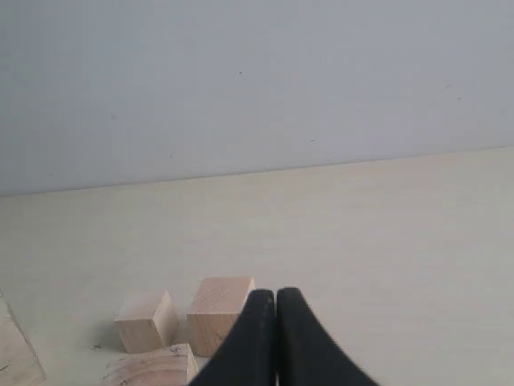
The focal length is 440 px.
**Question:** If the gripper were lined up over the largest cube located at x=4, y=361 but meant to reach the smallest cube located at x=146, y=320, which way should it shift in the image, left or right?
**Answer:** right

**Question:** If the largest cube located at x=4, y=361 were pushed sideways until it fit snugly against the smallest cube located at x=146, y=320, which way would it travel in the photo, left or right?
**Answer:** right

